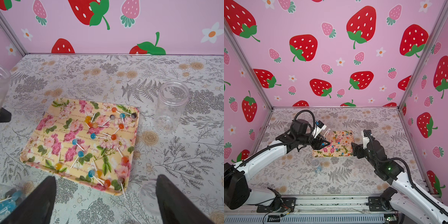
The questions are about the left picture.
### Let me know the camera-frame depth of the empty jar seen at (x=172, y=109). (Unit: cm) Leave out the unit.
25.7

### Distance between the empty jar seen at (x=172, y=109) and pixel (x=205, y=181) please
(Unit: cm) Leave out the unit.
15.0

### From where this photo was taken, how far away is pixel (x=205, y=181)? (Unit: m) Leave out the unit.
0.267

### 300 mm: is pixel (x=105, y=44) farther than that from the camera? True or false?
true

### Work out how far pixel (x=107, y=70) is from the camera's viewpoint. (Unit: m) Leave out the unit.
0.517

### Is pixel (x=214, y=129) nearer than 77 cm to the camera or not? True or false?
true

